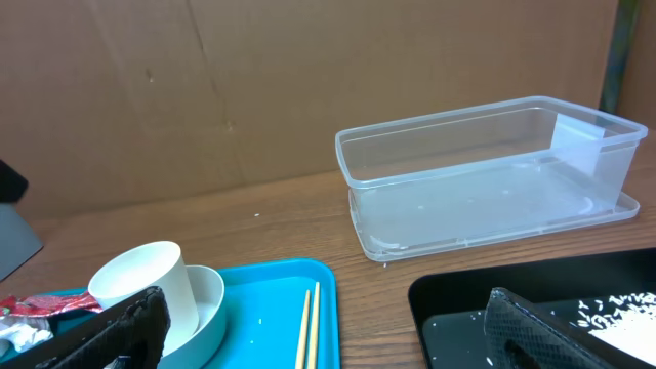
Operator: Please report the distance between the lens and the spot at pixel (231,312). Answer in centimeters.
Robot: Approximately 34.7 cm
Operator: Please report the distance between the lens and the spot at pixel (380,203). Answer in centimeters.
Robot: Approximately 34.7 cm
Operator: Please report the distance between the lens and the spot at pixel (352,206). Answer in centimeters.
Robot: Approximately 47.7 cm
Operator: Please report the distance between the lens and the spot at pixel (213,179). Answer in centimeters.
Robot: Approximately 64.1 cm
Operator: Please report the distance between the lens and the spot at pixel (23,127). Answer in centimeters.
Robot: Approximately 58.4 cm
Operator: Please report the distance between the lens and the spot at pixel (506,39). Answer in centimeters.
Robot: Approximately 54.7 cm
